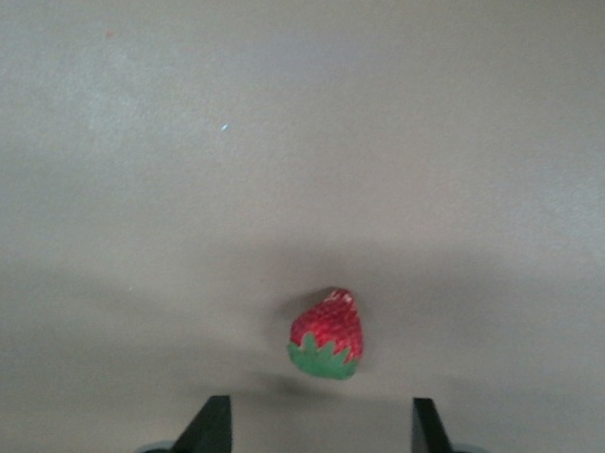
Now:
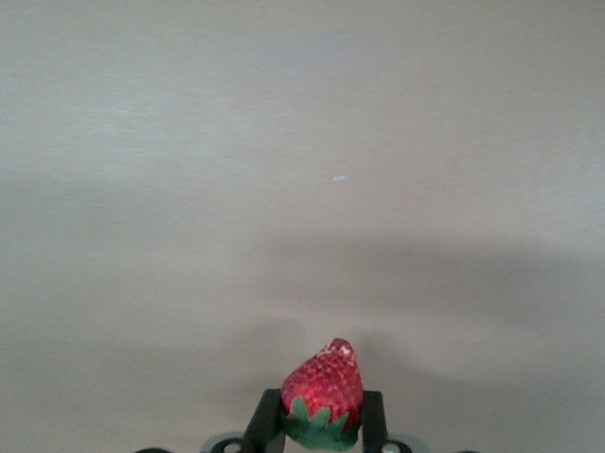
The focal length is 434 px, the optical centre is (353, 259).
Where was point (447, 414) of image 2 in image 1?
[319, 391]
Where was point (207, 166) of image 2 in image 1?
[69, 101]
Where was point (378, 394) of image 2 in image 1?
on the gripper
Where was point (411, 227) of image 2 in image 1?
[292, 190]
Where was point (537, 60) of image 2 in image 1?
[431, 31]
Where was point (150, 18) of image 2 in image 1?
out of view
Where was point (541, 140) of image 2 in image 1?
[431, 113]
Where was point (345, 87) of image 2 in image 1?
[230, 33]
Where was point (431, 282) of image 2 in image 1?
[310, 250]
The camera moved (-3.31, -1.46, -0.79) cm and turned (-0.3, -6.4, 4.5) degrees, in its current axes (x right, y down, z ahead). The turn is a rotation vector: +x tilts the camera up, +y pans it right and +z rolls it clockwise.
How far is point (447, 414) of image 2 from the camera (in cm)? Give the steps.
Match in image 1: (319, 391)
Lens distortion: small
Corrected for the turn = (319, 391) rotated by (0.3, 6.4, -4.5) degrees = (378, 389)
Shift in x = 378 - 447 = -69 px
Pixels from centre = 378 - 353 = 25 px
Depth = (focal length * move right - pixels from centre * move ahead) / shift = (434 * (-3.31) - 25 * (-0.79)) / (-69) = (-1436.54 - (-19.75)) / (-69) = -1416.79 / (-69) = 20.5 cm
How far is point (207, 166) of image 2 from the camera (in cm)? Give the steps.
Match in image 1: (69, 101)
Lens distortion: small
Corrected for the turn = (69, 101) rotated by (0.3, 6.4, -4.5) degrees = (123, 128)
Shift in x = 123 - 207 = -84 px
Pixels from centre = 123 - 353 = -230 px
Depth = (focal length * move right - pixels from centre * move ahead) / shift = (434 * (-3.31) - (-230) * (-0.79)) / (-84) = (-1436.54 - 181.7) / (-84) = -1618.24 / (-84) = 19.3 cm
